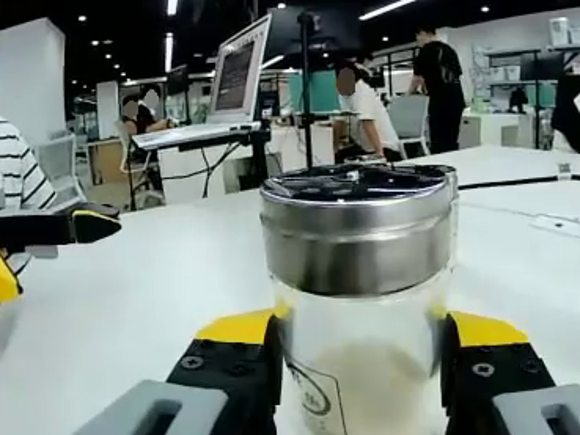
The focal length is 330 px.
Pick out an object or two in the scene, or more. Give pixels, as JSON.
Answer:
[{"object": "white table", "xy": [98, 339]}, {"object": "glass seasoning bottle", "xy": [357, 363]}]

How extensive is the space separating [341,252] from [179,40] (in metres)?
5.95

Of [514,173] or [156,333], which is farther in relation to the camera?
[514,173]

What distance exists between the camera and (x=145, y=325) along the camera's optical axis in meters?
0.23

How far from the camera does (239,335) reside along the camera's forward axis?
0.307ft

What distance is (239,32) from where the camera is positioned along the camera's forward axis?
2.486ft

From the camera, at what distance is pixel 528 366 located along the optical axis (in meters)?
0.06

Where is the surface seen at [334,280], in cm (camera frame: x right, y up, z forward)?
(1.0, -1.4, 7.4)

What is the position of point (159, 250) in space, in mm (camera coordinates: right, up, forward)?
(-157, -43, 375)

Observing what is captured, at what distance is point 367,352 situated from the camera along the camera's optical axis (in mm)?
77

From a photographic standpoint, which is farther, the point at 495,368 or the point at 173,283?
the point at 173,283

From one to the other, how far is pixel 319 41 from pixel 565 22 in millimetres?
4110

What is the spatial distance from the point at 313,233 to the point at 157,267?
30.0 centimetres

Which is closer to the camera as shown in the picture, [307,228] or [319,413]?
[307,228]

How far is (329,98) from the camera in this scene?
179.4 centimetres

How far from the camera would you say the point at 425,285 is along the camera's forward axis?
0.07 m

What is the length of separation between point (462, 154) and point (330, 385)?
87.1 centimetres

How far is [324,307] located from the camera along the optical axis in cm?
7.7
